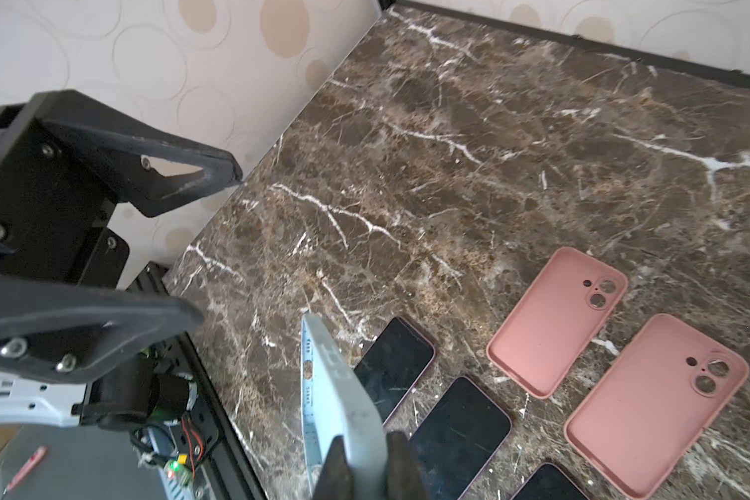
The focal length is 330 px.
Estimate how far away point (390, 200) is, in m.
0.51
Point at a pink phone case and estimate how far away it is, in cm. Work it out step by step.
Pixel: (640, 420)
Edges: (599, 470), (707, 337)
Apparent span = √((707 - 599)² + (470 - 337)²) = 171 px
True span ≈ 15.0 cm
Distance from the camera = focal length × true span / apparent span = 330 × 15.0 / 171 = 28.9 cm
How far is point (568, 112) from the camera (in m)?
0.44
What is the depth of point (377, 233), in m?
0.49
